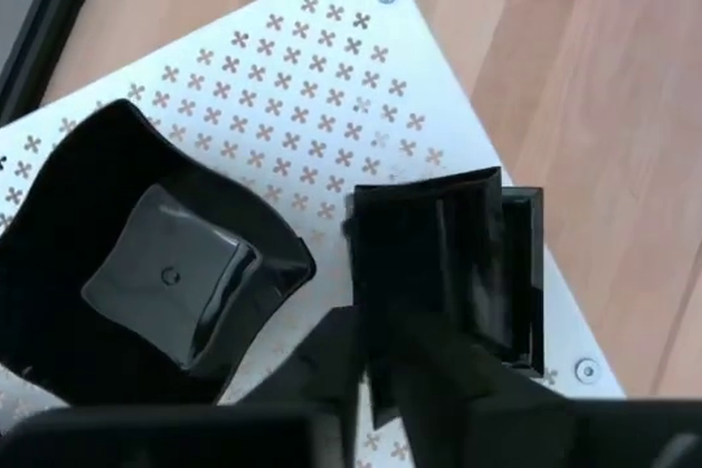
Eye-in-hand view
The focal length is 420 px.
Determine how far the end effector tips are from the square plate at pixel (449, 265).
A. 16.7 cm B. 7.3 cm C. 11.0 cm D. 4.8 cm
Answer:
D.
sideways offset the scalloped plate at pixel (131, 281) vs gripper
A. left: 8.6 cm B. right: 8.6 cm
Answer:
A.
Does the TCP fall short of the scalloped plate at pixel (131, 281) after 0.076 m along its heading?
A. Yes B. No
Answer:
B.
